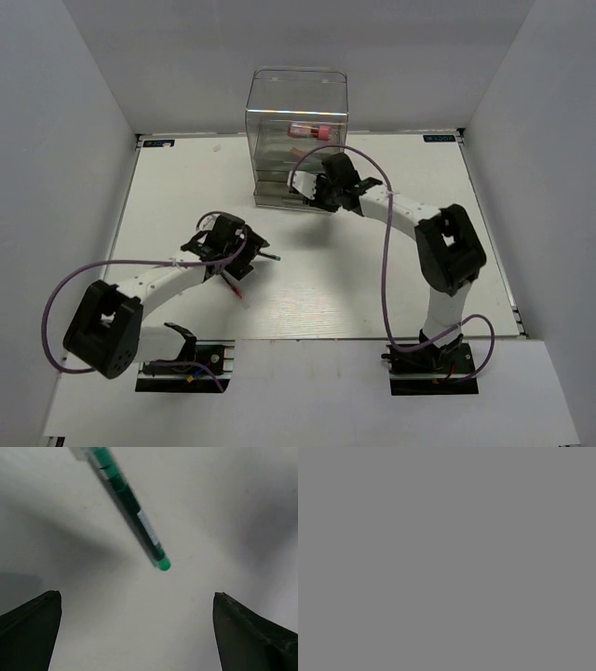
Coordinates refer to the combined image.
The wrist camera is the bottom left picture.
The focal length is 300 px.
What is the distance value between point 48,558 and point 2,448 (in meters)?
0.059

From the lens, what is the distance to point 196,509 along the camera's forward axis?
0.210m

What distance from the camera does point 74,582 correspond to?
18.0 cm

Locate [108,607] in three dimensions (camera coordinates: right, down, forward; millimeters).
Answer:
(-28, 34, 209)

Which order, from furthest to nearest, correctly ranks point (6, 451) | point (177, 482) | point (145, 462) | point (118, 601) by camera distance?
point (118, 601), point (177, 482), point (145, 462), point (6, 451)

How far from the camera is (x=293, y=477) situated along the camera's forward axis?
0.863 ft

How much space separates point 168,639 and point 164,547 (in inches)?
4.29

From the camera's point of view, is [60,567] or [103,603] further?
[103,603]

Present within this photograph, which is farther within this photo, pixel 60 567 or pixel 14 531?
pixel 60 567

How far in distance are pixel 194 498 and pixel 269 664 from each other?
142 mm

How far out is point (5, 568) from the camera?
0.149 metres

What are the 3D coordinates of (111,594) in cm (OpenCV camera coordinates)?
(-2.5, 2.5, 20.4)

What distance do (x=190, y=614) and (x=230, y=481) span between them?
126 mm

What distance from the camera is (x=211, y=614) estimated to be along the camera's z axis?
305 mm

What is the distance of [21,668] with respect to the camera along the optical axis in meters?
0.102

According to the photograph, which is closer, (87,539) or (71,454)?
(71,454)

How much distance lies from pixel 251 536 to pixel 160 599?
10.3 cm

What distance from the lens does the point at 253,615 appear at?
107mm

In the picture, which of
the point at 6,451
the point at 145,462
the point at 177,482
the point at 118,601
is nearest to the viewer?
the point at 6,451

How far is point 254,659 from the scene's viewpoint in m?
0.090

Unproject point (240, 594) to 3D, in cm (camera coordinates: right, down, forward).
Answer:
(9.7, 3.8, 32.0)

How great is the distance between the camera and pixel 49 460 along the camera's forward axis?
13.5cm

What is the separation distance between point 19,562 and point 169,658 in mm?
201
